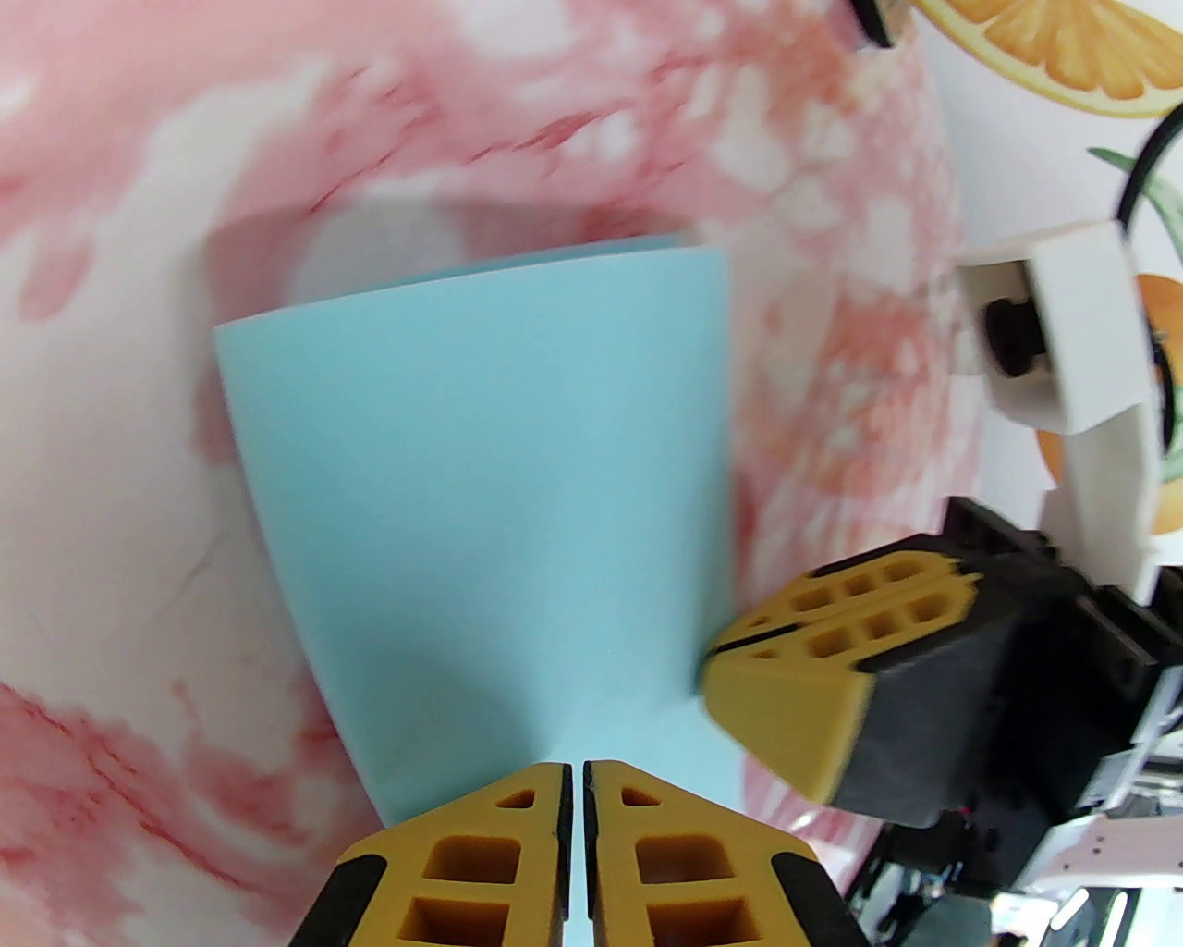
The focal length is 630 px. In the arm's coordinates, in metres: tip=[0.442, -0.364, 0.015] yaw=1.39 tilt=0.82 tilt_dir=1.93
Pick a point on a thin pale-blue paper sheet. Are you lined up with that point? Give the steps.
Thin pale-blue paper sheet: pixel (486, 459)
Spot straight below the gripper: (535, 762)
Gap right in the image ≈ -0.010 m
Gap up in the image ≈ 0.049 m
Image right, in the arm's axes = (cos(yaw), sin(yaw)) = (cos(1.39), sin(1.39)) = (0.180, 0.984)
Image up, in the arm's axes = (-sin(yaw), cos(yaw)) = (-0.984, 0.180)
Move = gap right × image right + gap up × image up = -0.010 × (0.180, 0.984) + 0.049 × (-0.984, 0.180) = (-0.050, -0.001) m
New position = tip + move = (0.442, -0.364) + (-0.050, -0.001) = (0.392, -0.365) m
Distance to move = √((-0.050)² + (-0.001)²) = 0.050 m
Lined up (within 0.02 m)? 0.050 ≥ 0.02, so no
